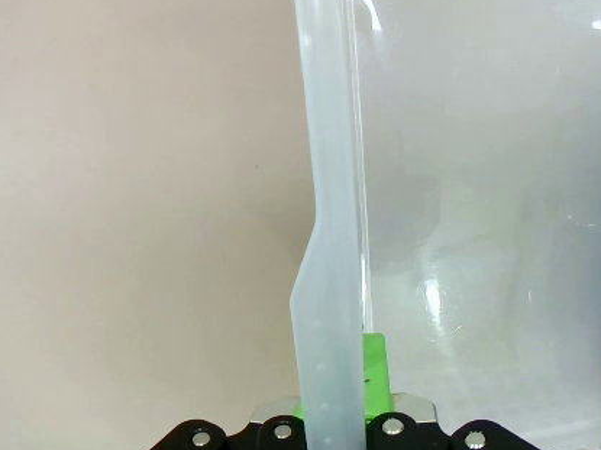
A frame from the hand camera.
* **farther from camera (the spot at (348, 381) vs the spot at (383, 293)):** spot at (383, 293)
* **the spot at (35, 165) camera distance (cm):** 30.5
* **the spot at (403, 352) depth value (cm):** 25.5
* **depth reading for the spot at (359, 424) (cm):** 10.7
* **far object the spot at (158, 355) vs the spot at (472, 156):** spot at (158, 355)
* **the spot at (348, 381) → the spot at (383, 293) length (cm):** 14.2
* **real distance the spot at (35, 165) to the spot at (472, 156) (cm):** 25.9
